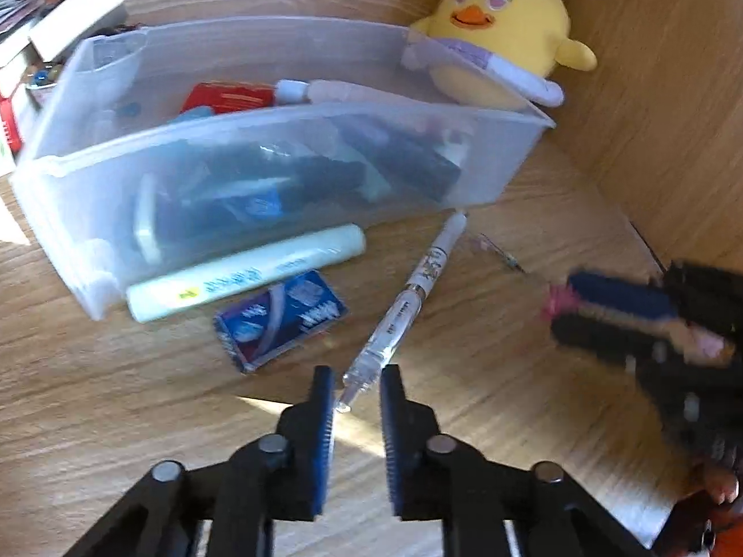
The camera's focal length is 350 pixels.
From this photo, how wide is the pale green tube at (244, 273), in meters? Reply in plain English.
A gripper closing on the pale green tube at (244, 273) needs an opening of about 0.016 meters.
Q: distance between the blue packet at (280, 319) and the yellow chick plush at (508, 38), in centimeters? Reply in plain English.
Taking depth into account, the blue packet at (280, 319) and the yellow chick plush at (508, 38) are 30.7 centimeters apart.
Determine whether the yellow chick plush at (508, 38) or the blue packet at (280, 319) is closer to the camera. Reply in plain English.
Comparing the yellow chick plush at (508, 38) with the blue packet at (280, 319), the nearer to the camera is the blue packet.
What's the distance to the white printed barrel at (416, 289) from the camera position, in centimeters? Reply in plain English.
From the viewpoint of this photo, the white printed barrel at (416, 289) is 15.6 centimeters away.
